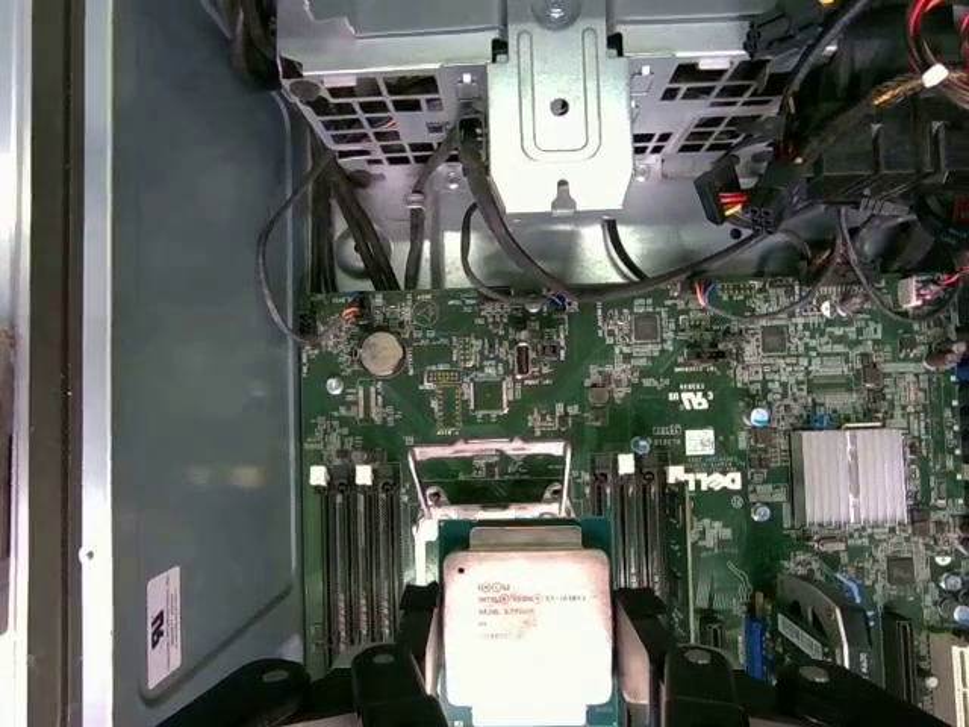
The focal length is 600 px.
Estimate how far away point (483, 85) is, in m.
0.214
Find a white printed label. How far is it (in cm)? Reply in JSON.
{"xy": [162, 642], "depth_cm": 17.0}
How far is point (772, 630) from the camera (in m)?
0.247
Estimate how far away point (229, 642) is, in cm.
20.9
